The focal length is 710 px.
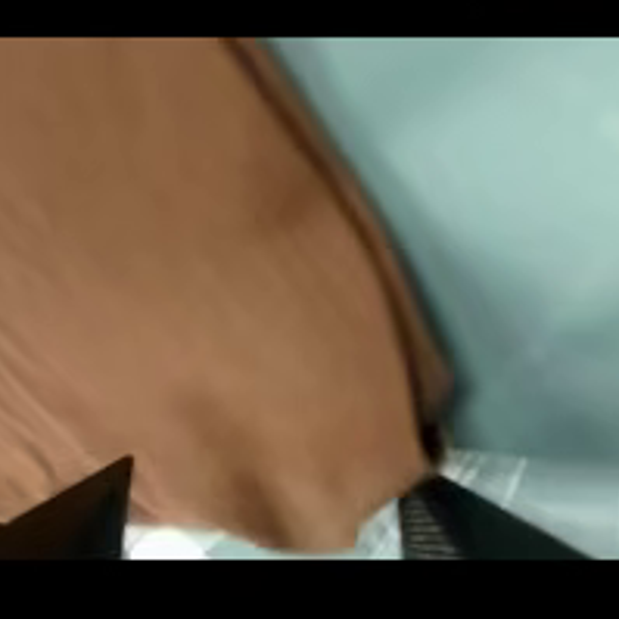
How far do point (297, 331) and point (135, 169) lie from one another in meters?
0.058

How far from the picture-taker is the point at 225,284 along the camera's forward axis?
180 mm

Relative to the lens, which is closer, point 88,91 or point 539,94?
point 539,94

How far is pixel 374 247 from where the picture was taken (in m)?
0.149

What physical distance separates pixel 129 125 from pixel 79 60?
0.062 ft

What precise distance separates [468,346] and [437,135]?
46mm

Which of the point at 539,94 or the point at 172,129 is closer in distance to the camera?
the point at 539,94

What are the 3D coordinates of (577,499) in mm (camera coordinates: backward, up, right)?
(-161, -42, 59)

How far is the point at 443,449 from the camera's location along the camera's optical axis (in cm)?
17.4

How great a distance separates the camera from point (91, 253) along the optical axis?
208mm

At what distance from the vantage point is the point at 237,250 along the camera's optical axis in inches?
6.73

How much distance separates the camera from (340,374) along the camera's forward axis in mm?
175

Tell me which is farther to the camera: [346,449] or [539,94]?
[346,449]

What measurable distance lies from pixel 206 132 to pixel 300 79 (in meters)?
0.027

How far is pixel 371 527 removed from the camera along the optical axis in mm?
205

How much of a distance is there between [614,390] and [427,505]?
0.170ft

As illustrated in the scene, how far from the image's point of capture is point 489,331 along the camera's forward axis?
0.149 m

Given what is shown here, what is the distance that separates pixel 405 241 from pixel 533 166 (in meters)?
0.030

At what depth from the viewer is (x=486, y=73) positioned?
0.400 feet

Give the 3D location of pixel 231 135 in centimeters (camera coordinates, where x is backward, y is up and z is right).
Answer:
(-15.6, 3.8, -1.7)

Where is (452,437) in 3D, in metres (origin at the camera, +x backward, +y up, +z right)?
(-0.171, -0.030, 0.034)
